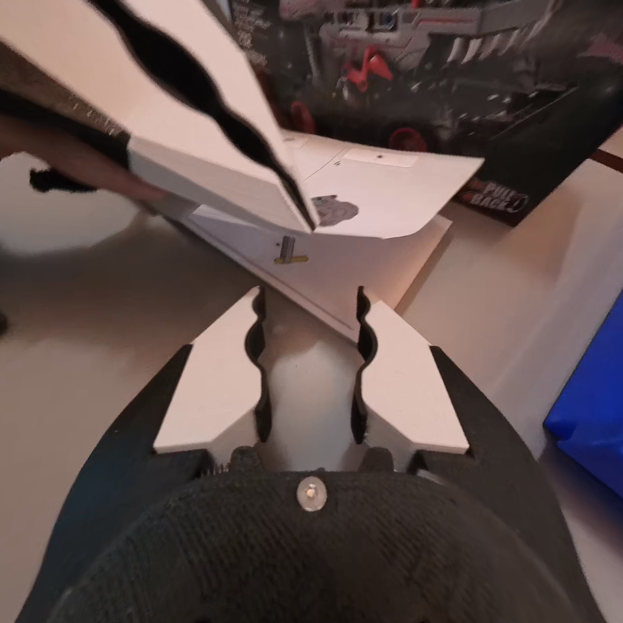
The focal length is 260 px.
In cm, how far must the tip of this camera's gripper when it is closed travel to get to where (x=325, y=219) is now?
3.8

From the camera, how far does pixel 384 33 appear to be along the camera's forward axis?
15.5 centimetres

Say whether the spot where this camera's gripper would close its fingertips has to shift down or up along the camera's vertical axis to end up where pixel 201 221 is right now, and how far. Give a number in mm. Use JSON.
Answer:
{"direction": "up", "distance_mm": 55}

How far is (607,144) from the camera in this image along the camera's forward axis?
24.1 cm

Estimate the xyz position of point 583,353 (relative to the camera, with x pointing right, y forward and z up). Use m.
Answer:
(0.172, 0.165, -0.026)

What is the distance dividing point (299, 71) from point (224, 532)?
26.9cm

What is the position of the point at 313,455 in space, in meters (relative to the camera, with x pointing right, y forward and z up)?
(0.001, 0.142, -0.078)

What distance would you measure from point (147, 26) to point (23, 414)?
19.8cm

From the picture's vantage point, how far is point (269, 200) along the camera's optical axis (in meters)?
0.094

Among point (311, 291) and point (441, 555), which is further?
point (311, 291)

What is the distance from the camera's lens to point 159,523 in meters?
0.046

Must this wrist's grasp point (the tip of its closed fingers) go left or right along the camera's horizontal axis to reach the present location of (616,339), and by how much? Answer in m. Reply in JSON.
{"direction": "right", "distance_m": 0.173}

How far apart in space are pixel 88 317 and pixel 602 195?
404 millimetres

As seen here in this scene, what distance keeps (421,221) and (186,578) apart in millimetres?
148

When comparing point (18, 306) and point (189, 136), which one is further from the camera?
point (18, 306)

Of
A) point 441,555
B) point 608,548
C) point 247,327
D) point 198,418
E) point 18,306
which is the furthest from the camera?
point 18,306

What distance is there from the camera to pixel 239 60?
0.304 feet

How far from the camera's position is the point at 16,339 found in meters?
0.167

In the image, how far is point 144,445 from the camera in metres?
0.061

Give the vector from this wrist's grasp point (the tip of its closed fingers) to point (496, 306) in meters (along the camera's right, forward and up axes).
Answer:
(0.126, 0.025, -0.011)

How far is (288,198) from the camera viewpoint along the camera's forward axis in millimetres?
98

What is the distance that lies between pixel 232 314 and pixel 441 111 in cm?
18.6

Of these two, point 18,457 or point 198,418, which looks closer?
point 198,418

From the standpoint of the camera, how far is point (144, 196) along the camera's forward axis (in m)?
0.107

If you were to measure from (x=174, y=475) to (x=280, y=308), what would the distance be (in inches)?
4.97

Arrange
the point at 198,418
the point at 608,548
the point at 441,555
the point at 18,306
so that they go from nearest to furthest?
1. the point at 441,555
2. the point at 198,418
3. the point at 608,548
4. the point at 18,306

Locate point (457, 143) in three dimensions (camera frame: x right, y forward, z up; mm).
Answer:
(100, 179, 115)
